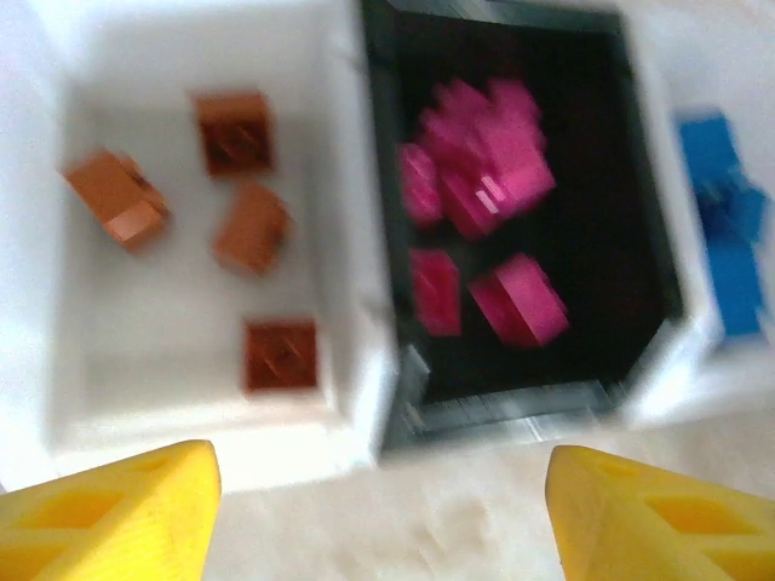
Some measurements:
Of the pink brick near column 517, row 299 and the orange-brown brick near column 251, row 236, how many sit further left in the photo than the orange-brown brick near column 251, row 236: one or none? none
Viewing the camera frame correctly, on which side of the gripper is the orange-brown lego near column 235, row 121, right or left? left
If this shot were displayed mirrored, like a selfie preview, is the pink brick near column 517, row 299 on the right or left of the orange-brown lego near column 235, row 121? left
Looking from the bottom of the picture upward, is the orange-brown lego near column 235, row 121 seen earlier than the orange-brown brick near column 251, row 236? no
If objects were handed over in order from the top of the image to the bottom, which of the orange-brown lego near column 235, row 121 or the pink brick near column 517, row 299 would be handed over last? the pink brick
